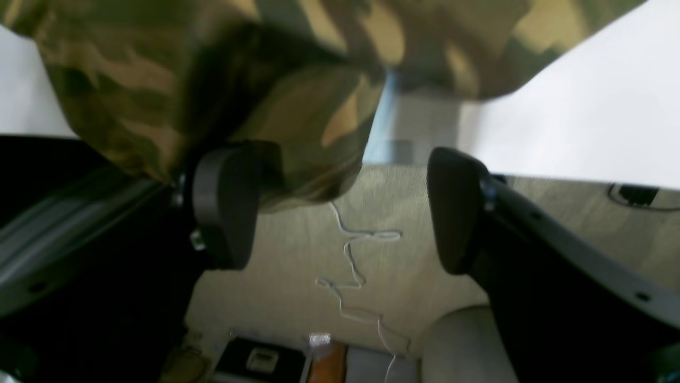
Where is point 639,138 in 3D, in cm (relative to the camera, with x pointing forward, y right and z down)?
(10.4, 10.9, -2.0)

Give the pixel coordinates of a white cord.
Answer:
[350, 265]

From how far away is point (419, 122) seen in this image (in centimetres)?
11.6

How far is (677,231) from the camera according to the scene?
2.706ft

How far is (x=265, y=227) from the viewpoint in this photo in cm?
116.5

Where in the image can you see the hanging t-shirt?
(238, 79)

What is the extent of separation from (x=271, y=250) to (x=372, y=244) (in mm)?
436

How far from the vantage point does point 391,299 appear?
49.91 inches

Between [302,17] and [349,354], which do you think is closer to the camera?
[302,17]

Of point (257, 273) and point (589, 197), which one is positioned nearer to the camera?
point (589, 197)

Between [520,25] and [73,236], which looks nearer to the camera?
[520,25]

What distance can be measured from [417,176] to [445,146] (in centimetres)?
80.5

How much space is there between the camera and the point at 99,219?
0.224 m

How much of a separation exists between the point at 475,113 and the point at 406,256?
104.7cm

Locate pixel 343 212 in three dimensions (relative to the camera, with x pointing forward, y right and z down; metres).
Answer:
(1.041, 0.011, 0.073)

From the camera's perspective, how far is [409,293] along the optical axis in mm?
1225

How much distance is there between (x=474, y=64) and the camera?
0.319ft

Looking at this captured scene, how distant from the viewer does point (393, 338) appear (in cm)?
143.6

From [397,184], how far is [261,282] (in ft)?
2.770
